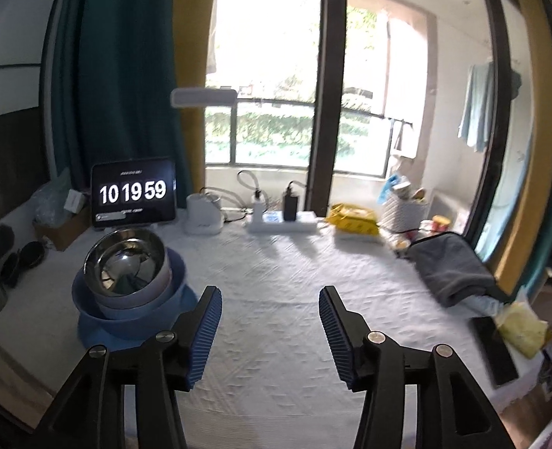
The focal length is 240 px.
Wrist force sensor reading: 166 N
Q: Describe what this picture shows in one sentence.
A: A black two-fingered gripper reaches over a white-covered table by a window, with stacked bowls, a digital clock display, plugs in a power strip, a yellow packet and a grey cloth around it.
Q: does the grey cloth near (448,265) exceed 8 in in distance from the camera
True or false?
A: true
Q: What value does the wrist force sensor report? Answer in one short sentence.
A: The wrist force sensor reports 166 N.
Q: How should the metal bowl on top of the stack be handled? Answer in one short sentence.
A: Grip it gently by the rim and lift it straight up so that the bowls beneath don't tip.
Q: The power strip near (278,219) to the surface at (195,111), how far?
A: 13.8 in
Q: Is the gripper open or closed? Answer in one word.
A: Open
